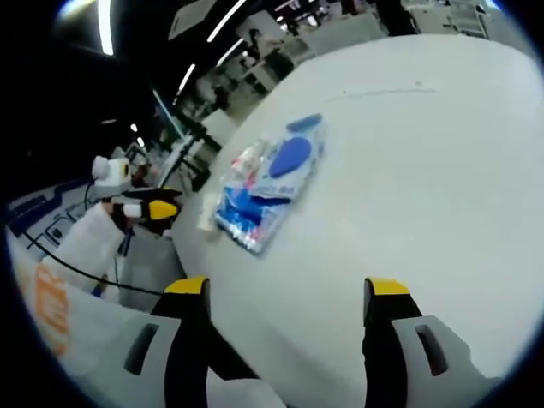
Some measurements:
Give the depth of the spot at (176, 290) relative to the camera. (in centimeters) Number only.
9
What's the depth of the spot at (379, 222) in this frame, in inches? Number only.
7
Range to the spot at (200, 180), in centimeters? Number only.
64
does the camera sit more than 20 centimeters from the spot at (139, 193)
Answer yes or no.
yes
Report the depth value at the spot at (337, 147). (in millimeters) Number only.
290
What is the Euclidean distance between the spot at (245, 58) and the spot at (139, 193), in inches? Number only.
179
